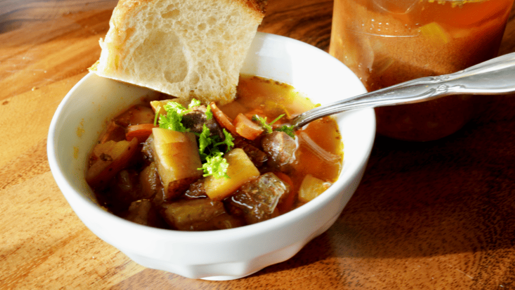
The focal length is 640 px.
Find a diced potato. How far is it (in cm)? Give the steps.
Location: (175, 160)
Opposite edges: (170, 129), (181, 193)
Apparent size = √((181 - 170)² + (193 - 129)²) = 65 px
Actual size ≈ 2.9 cm
Depth = focal length · actual size / apparent size = 640 · 2.9 / 65 = 28.6 cm
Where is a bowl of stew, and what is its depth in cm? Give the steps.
Location: (197, 201)
Opposite edges: (62, 189), (373, 138)
Apparent size = √((373 - 62)² + (189 - 138)²) = 315 px
Actual size ≈ 14.6 cm
Depth = focal length · actual size / apparent size = 640 · 14.6 / 315 = 29.7 cm
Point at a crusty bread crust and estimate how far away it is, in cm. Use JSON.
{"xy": [186, 25], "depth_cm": 34.0}
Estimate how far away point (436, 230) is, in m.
0.295
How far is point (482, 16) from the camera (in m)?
0.311
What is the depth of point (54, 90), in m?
0.391
